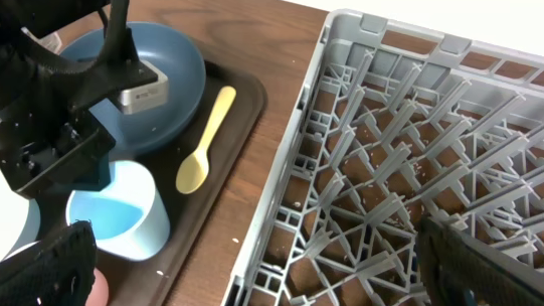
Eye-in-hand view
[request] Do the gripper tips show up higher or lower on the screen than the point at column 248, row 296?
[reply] The gripper tips are higher in the image.
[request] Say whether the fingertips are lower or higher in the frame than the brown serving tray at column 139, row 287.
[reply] The fingertips are higher in the frame.
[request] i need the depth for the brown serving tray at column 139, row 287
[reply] 32.5 centimetres or so.
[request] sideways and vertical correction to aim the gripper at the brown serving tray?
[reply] Correction is 11.1 centimetres left and 20.9 centimetres down.
